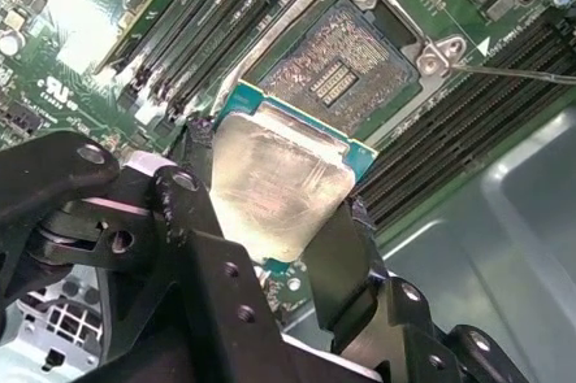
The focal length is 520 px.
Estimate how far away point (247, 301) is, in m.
0.082
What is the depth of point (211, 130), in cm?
14.0
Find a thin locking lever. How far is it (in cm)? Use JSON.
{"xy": [532, 74], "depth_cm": 22.6}
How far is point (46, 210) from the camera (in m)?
0.089
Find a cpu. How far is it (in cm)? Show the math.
Pixel: (277, 170)
Endpoints: (212, 146), (331, 214)
Span in the image = sqrt((331 - 212)^2 + (214 - 146)^2) = 137 px
Real span: about 4.1 cm
Depth = focal length * real span / span in the image = 520 * 4.1 / 137 = 15.6 cm
